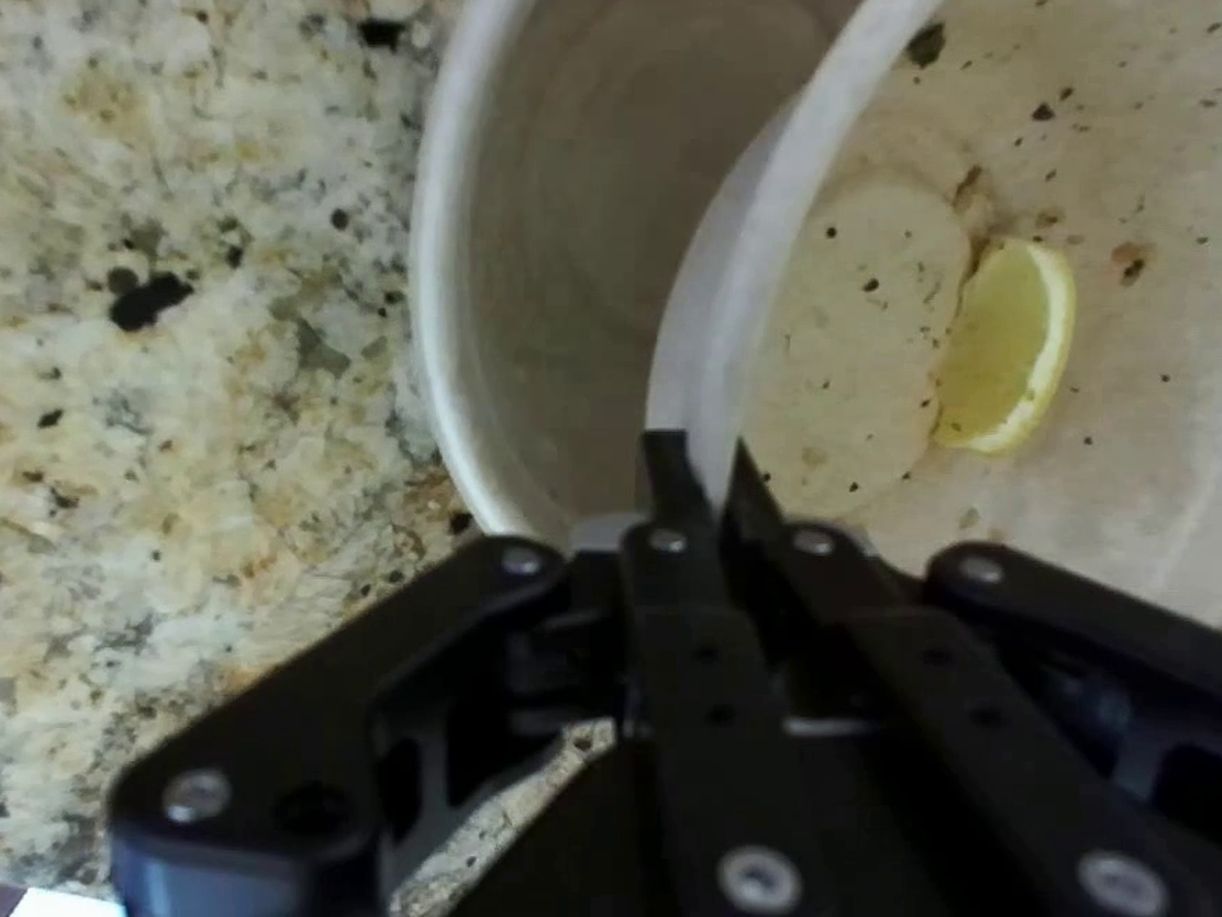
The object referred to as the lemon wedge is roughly 0.053 meters long.
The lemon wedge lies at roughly 0.248 meters from the camera.
